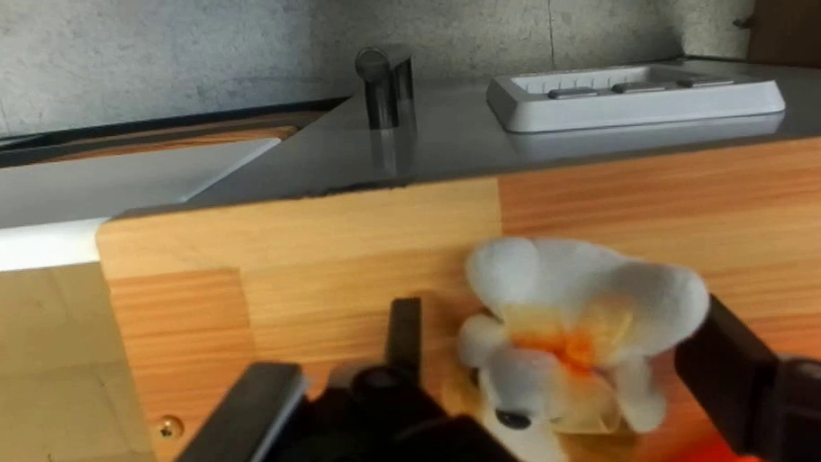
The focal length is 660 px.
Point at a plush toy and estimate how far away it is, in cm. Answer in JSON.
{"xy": [581, 295], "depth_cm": 14.4}
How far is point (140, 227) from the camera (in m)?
0.171
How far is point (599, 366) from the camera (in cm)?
14.5
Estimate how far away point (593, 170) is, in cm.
16.5
